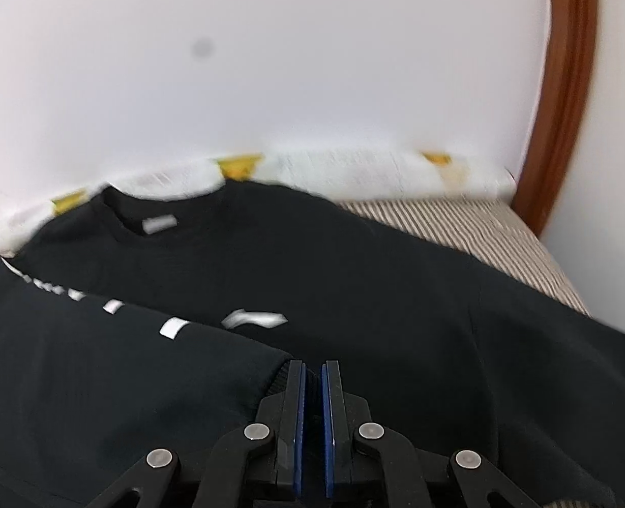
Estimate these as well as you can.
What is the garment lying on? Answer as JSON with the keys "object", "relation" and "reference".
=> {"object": "garment", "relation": "on", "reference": "striped surface"}
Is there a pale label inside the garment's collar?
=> Yes, there is a pale label inside the collar.
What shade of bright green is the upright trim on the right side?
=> It's not green; it's reddish-brown.
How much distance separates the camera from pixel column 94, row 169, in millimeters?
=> about 344 mm
